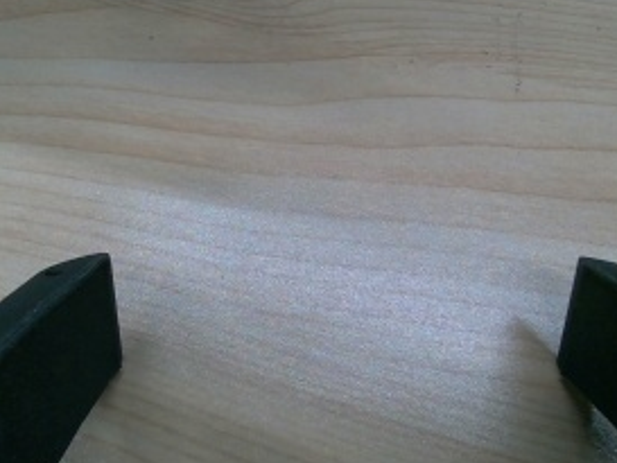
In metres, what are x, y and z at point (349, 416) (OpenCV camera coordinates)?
(0.010, 0.047, 0.124)

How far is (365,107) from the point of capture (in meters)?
0.175

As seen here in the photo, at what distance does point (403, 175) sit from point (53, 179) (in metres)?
0.115

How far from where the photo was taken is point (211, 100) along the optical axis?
0.177 meters

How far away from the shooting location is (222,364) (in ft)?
0.429

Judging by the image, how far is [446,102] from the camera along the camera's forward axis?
0.175 metres

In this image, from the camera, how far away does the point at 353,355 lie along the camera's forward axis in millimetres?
132

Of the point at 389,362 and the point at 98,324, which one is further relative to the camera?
the point at 389,362

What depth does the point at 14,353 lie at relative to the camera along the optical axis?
63 mm

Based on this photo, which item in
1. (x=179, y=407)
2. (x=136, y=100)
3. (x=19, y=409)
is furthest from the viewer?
(x=136, y=100)

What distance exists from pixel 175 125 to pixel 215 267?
5.8 centimetres

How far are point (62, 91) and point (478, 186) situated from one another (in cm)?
15.1

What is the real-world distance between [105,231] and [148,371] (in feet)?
0.154

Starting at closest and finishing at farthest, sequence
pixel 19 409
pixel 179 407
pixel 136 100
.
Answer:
pixel 19 409, pixel 179 407, pixel 136 100

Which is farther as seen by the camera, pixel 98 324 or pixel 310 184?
pixel 310 184

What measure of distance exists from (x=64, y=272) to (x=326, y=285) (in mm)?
76

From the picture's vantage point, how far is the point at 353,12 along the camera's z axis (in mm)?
199

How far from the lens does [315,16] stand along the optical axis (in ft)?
0.649

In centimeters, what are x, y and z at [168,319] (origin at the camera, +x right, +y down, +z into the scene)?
(-4.0, 2.5, 13.7)

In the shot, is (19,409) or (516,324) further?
(516,324)

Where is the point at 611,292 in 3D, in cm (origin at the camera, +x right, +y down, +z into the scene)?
(5.2, 1.0, 8.5)

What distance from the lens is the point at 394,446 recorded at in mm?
120

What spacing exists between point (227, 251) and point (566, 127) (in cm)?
12.1
